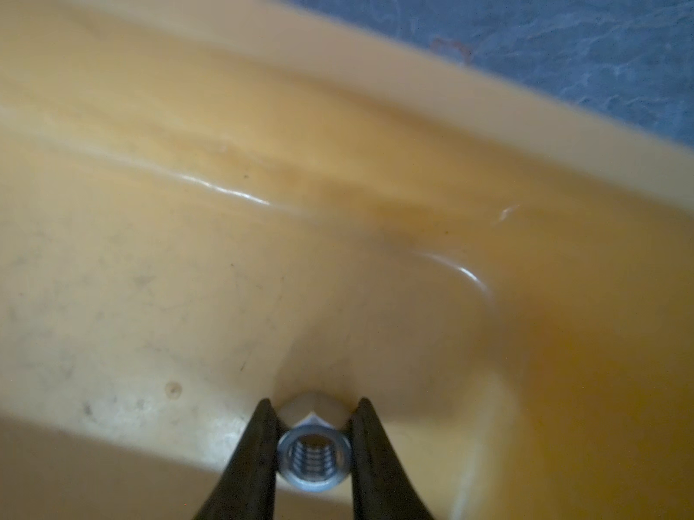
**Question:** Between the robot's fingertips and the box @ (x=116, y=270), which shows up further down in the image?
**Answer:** The robot's fingertips

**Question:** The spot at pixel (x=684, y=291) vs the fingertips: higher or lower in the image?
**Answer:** Higher

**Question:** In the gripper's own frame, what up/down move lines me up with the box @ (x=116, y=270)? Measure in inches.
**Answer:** Up: 1.7 in

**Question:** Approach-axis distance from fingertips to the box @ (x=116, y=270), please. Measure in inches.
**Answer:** 0.6 in

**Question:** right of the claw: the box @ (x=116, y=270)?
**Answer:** Nope

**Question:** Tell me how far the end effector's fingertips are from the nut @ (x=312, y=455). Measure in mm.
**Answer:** 9 mm

